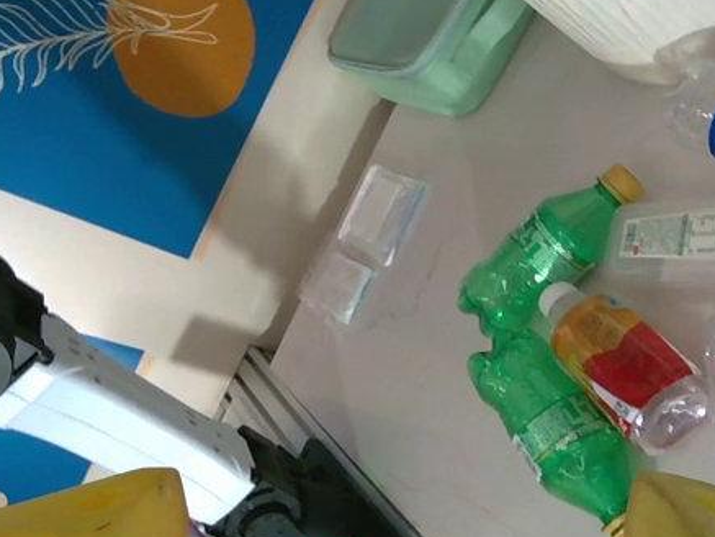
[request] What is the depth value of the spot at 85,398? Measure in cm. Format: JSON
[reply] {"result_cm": 41.0}
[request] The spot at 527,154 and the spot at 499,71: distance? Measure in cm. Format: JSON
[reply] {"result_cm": 11.5}
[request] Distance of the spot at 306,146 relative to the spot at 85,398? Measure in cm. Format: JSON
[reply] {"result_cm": 47.8}
